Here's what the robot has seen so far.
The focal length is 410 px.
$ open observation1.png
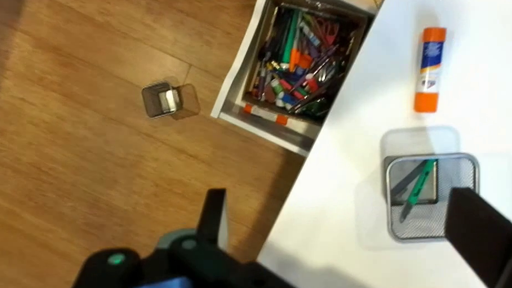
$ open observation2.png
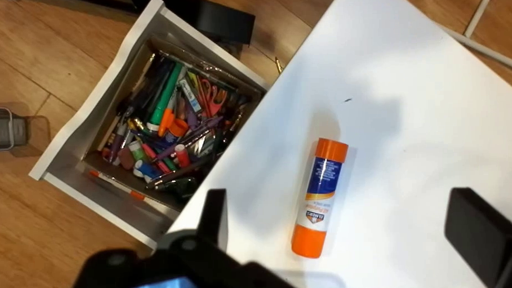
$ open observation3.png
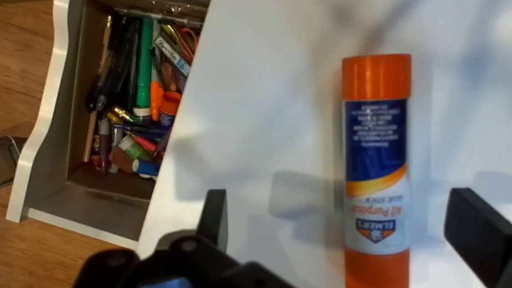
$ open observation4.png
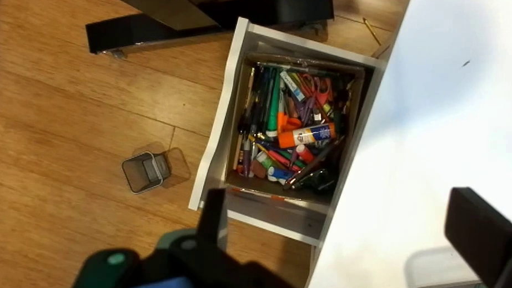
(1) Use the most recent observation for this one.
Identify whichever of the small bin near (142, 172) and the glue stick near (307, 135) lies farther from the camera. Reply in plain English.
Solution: Between the small bin near (142, 172) and the glue stick near (307, 135), the greater distance from the camera belongs to the small bin.
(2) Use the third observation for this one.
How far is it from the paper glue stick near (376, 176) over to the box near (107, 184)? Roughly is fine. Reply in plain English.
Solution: A straight line from the paper glue stick near (376, 176) to the box near (107, 184) would be 441 millimetres long.
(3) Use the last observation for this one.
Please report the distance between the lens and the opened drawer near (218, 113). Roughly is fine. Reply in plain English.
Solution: From where the picture was taken, the opened drawer near (218, 113) is about 697 millimetres away.
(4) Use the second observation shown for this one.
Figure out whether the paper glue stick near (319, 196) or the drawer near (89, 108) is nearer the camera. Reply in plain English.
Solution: Weighing the drawer near (89, 108) against the paper glue stick near (319, 196) for camera distance, the nearer is the paper glue stick.
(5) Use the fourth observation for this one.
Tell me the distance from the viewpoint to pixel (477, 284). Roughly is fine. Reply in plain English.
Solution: The z-distance from the camera to pixel (477, 284) is 375 millimetres.
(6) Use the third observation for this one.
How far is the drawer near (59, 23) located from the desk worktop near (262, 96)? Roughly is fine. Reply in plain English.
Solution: The drawer near (59, 23) and the desk worktop near (262, 96) are 369 millimetres apart.
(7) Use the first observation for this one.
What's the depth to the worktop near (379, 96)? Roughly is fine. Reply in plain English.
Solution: From where the picture was taken, the worktop near (379, 96) is about 551 millimetres away.
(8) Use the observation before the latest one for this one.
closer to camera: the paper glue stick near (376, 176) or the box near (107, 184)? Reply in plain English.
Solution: Looking at the paper glue stick near (376, 176) and the box near (107, 184), what sits nearer the lens is the paper glue stick.
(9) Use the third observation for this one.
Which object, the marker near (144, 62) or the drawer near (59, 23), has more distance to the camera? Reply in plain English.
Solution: Out of the marker near (144, 62) and the drawer near (59, 23), the one further from the camera is the marker.
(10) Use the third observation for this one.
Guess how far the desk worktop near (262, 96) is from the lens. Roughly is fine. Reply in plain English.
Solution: Looking through the camera, the desk worktop near (262, 96) is about 183 millimetres away.
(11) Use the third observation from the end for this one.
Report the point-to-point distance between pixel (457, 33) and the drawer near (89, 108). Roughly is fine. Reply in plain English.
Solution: The distance of pixel (457, 33) from the drawer near (89, 108) is about 1003 millimetres.
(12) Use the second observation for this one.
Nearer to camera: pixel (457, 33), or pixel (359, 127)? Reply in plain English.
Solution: Of pixel (457, 33) and pixel (359, 127), the one in front from the camera's view is pixel (359, 127).
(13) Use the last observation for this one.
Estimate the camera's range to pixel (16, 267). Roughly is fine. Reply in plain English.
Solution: Seen from the camera, pixel (16, 267) lies at a depth of 1319 millimetres.
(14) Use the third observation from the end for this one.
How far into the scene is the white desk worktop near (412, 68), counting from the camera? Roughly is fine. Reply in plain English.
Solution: The white desk worktop near (412, 68) lies at roughly 375 millimetres from the camera.
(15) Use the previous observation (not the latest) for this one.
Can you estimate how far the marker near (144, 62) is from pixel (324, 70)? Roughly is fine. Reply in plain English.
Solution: The real-world distance between pixel (324, 70) and the marker near (144, 62) is approximately 410 millimetres.
